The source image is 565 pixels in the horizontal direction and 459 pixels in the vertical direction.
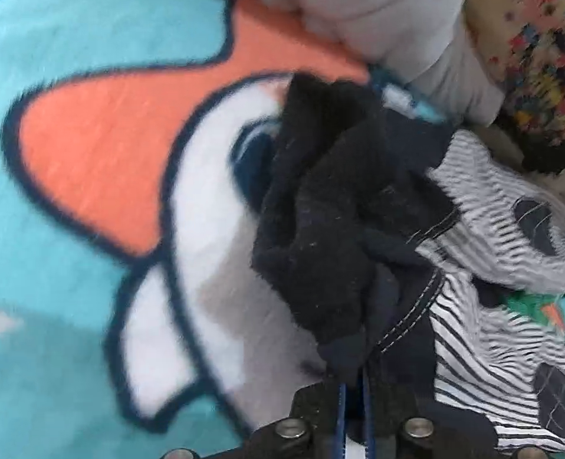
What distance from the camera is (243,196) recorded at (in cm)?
17.2

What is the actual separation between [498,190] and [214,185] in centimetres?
23.2

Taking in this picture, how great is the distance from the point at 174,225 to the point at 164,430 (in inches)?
3.19

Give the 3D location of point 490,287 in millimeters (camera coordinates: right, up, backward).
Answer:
(147, -40, -225)

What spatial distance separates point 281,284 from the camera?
132mm

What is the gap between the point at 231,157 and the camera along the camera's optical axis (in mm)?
179

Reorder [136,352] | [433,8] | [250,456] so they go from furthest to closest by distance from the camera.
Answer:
1. [433,8]
2. [136,352]
3. [250,456]

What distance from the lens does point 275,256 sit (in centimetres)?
13.3

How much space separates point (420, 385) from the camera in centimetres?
14.4

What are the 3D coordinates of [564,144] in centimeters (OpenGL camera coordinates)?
(25.9, 8.9, -25.9)

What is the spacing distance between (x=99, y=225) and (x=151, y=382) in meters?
0.063

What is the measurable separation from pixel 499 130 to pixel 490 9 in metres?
0.130

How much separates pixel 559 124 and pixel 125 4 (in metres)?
0.358

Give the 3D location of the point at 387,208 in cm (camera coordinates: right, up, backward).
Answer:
(5.1, 1.1, -17.3)

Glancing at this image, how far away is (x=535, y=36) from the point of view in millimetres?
209

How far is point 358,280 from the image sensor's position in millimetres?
131

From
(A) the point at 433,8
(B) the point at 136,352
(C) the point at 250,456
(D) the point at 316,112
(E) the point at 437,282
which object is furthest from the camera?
(A) the point at 433,8

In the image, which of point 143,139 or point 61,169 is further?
point 143,139

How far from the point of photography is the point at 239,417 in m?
0.127

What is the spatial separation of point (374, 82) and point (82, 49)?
0.225m

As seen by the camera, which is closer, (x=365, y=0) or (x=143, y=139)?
(x=143, y=139)

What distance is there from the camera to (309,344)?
15.5 centimetres

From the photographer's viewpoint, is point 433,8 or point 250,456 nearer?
point 250,456
